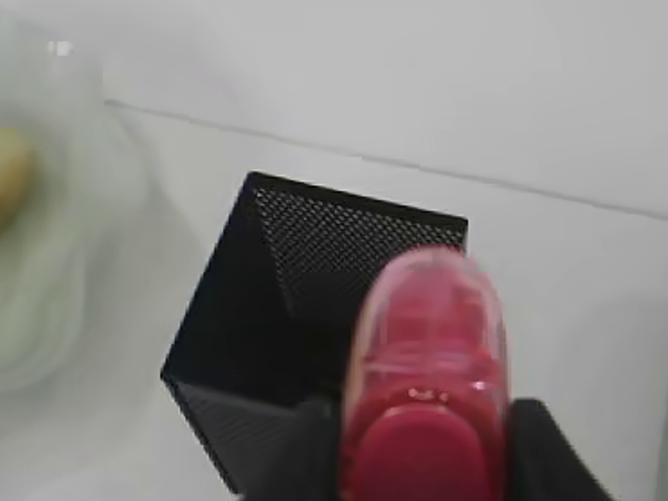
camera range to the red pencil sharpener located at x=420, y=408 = 99 mm
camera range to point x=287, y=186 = 278 mm
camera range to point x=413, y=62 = 440 mm
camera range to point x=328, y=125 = 425 mm
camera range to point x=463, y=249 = 269 mm
